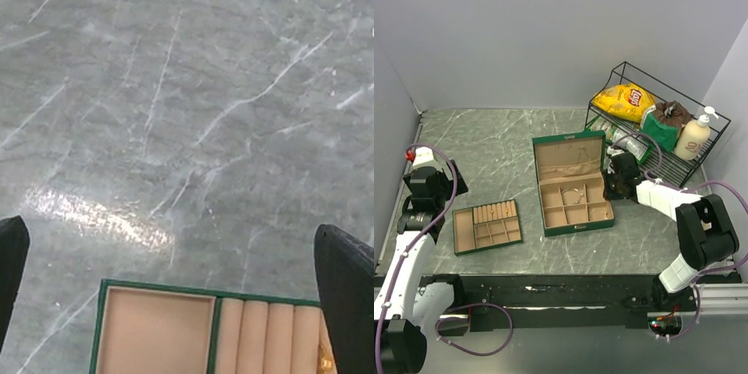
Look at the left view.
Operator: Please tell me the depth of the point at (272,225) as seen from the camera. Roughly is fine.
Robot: 33 cm from the camera.
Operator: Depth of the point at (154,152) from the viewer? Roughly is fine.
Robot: I'd estimate 33 cm.
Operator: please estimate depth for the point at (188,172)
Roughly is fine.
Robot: 33 cm from the camera.
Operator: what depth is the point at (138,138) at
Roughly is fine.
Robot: Roughly 33 cm.
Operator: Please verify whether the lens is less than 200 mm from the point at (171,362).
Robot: no
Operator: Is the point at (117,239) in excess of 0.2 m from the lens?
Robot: yes
